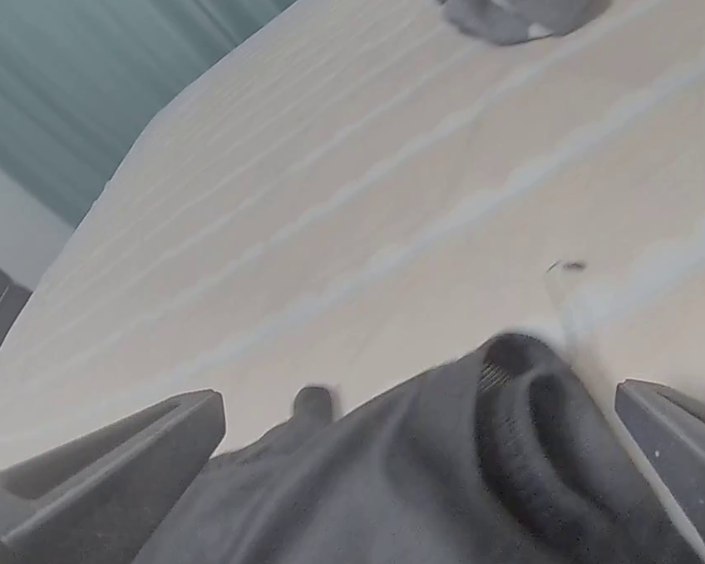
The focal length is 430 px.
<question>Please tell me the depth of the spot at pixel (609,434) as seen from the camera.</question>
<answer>4.1 in</answer>
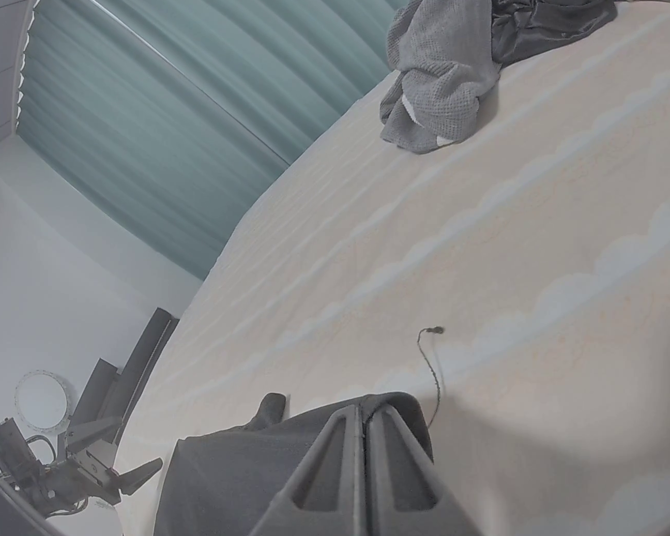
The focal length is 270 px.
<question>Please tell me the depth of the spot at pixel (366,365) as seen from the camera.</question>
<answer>5.6 in</answer>
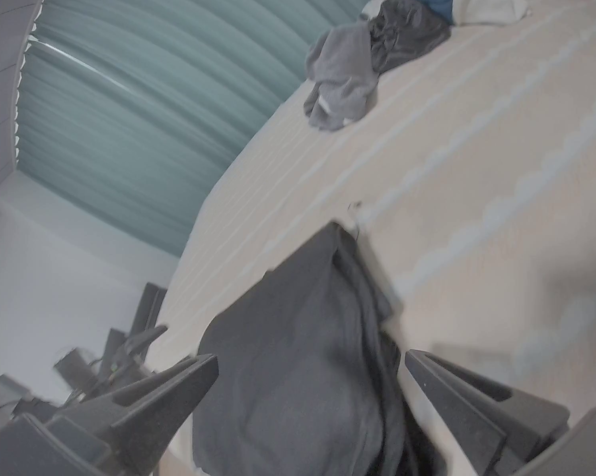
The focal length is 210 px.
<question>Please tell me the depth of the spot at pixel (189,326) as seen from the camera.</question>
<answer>16.7 in</answer>
